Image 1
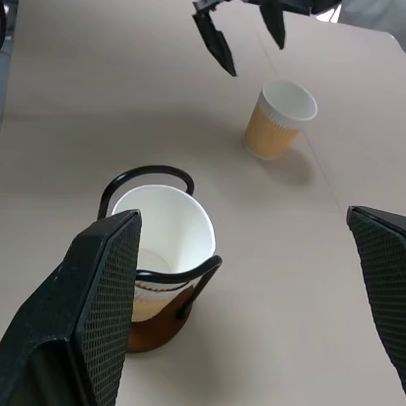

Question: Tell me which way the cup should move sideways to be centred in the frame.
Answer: Left

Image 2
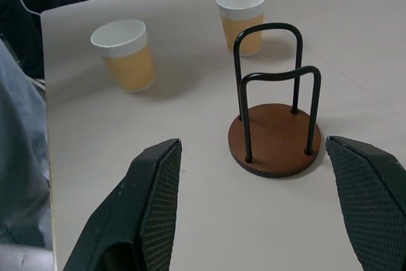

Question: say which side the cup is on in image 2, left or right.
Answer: Left

